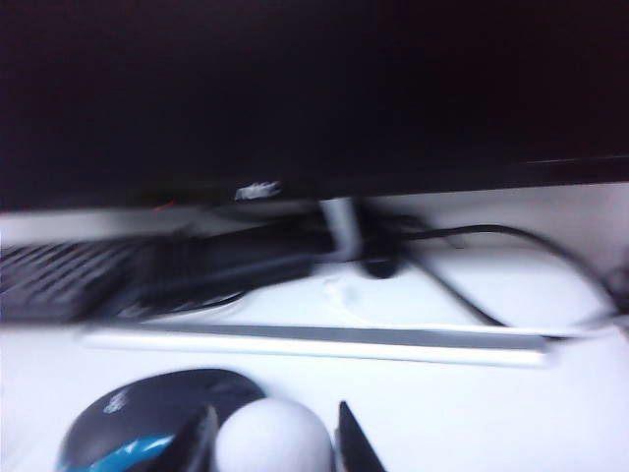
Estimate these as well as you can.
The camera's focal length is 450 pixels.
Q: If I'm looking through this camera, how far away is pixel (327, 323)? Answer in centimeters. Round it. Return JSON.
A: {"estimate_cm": 30}
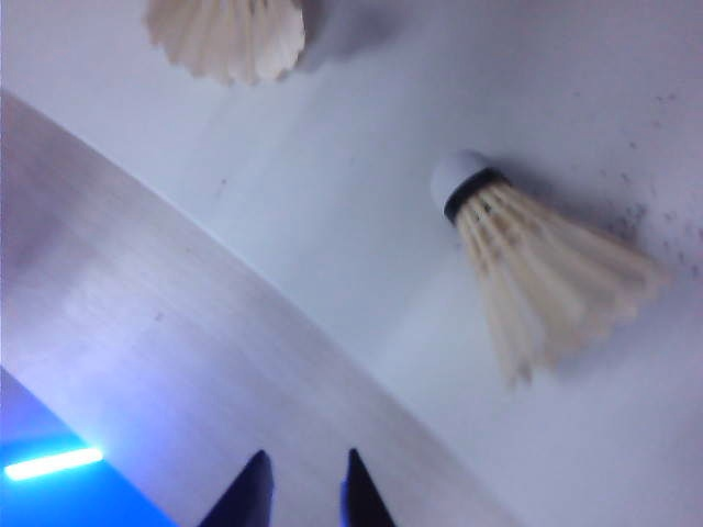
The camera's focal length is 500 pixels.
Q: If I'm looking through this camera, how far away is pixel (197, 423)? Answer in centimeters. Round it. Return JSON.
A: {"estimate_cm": 29}
